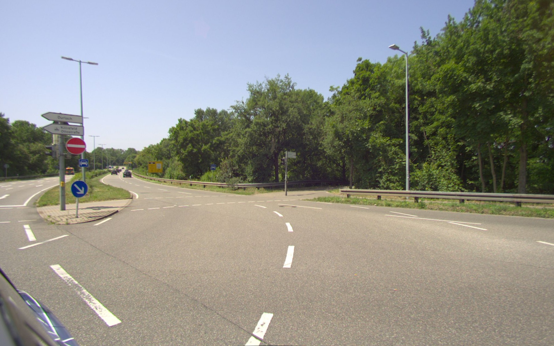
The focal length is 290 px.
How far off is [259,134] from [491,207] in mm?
18415

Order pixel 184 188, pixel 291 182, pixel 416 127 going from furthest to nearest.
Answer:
pixel 184 188 → pixel 291 182 → pixel 416 127

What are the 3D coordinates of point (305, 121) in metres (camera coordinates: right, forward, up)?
(2.97, 26.21, 4.48)

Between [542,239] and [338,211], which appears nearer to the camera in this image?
[542,239]

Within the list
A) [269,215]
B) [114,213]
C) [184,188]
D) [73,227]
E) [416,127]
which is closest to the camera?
[73,227]

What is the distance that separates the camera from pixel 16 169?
69795 millimetres

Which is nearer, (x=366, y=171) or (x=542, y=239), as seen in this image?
(x=542, y=239)

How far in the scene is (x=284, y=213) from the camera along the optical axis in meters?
11.8

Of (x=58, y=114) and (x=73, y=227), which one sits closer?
(x=73, y=227)

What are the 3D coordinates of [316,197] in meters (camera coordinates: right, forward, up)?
(3.22, 21.33, -1.83)

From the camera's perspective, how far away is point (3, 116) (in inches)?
2546

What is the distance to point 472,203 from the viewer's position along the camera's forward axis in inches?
493

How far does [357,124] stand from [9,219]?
19.0 meters

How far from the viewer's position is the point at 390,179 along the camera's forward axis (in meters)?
19.2

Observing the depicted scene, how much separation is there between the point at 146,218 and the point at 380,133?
62.9 ft

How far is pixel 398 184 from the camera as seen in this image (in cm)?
1886

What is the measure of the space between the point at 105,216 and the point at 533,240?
41.2 ft

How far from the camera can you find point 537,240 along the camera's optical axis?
252 inches

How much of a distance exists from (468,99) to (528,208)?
18.2ft

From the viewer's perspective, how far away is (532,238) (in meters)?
6.62

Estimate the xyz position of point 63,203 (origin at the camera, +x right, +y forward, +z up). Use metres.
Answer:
(-11.16, 15.33, -1.62)

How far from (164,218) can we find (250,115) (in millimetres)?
18368

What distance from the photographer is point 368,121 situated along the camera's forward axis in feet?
70.4
